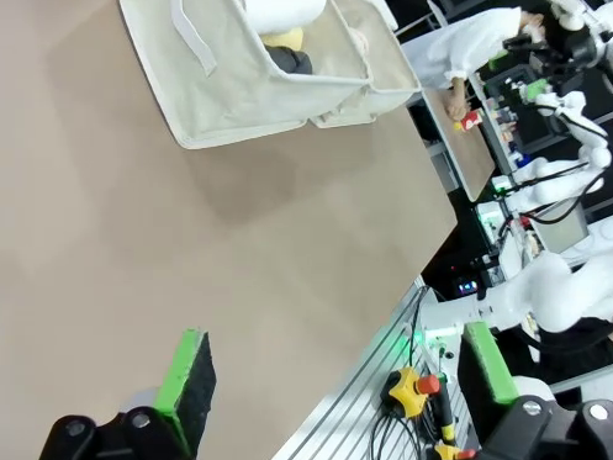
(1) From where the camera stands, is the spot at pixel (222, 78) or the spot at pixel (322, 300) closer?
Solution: spot at pixel (222, 78)
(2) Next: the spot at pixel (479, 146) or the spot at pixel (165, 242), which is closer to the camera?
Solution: spot at pixel (165, 242)
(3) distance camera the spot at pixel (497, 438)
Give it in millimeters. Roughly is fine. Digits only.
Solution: 81
